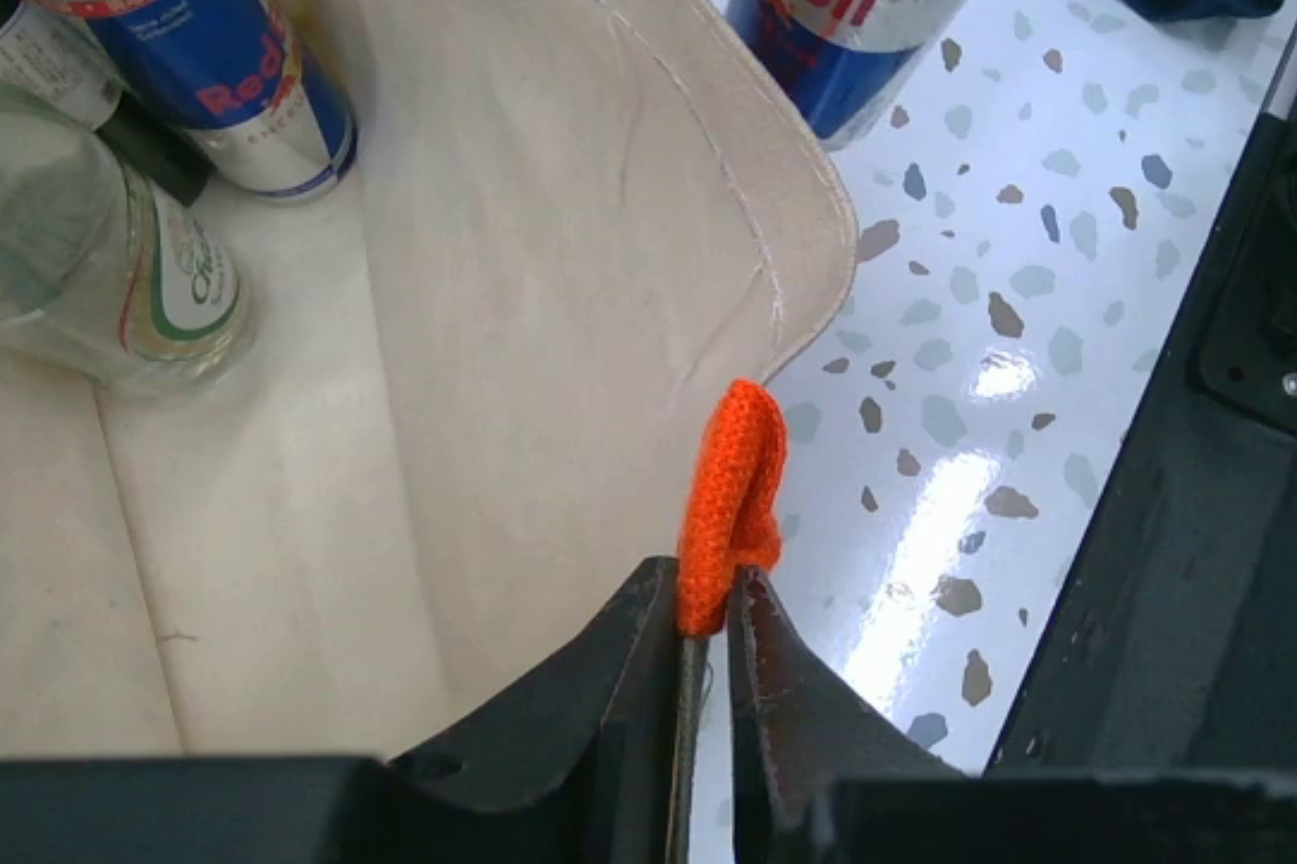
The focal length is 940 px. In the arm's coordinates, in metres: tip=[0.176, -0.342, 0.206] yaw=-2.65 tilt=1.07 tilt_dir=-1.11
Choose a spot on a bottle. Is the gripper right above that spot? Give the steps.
Bottle: at (99, 276)
Where the gripper would land: (697, 617)
Error right in the picture ≈ -0.166 m
Error up in the picture ≈ 0.088 m
Picture right, in the arm's axes = (cos(yaw), sin(yaw)) = (cos(-2.65), sin(-2.65)) = (-0.882, -0.472)
Picture up, in the arm's axes = (-sin(yaw), cos(yaw)) = (0.472, -0.882)
Move = error right × picture right + error up × picture up = -0.166 × (-0.882, -0.472) + 0.088 × (0.472, -0.882) = (0.188, 0.001) m
Target = tip + move = (0.176, -0.342) + (0.188, 0.001) = (0.364, -0.341) m
Length of the move = √(0.188² + 0.001²) = 0.188 m
Lined up (within 0.02 m)? 0.188 ≥ 0.02, so no
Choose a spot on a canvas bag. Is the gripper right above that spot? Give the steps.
Canvas bag: at (587, 226)
Where the gripper would land: (697, 617)
Error right in the picture ≈ -0.029 m
Error up in the picture ≈ 0.089 m
Picture right, in the arm's axes = (cos(yaw), sin(yaw)) = (cos(-2.65), sin(-2.65)) = (-0.882, -0.472)
Picture up, in the arm's axes = (-sin(yaw), cos(yaw)) = (0.472, -0.882)
Move = error right × picture right + error up × picture up = -0.029 × (-0.882, -0.472) + 0.089 × (0.472, -0.882) = (0.068, -0.065) m
Target = tip + move = (0.176, -0.342) + (0.068, -0.065) = (0.244, -0.407) m
Length of the move = √(0.068² + (-0.065)²) = 0.094 m
Lined up (within 0.02 m)? 0.094 ≥ 0.02, so no
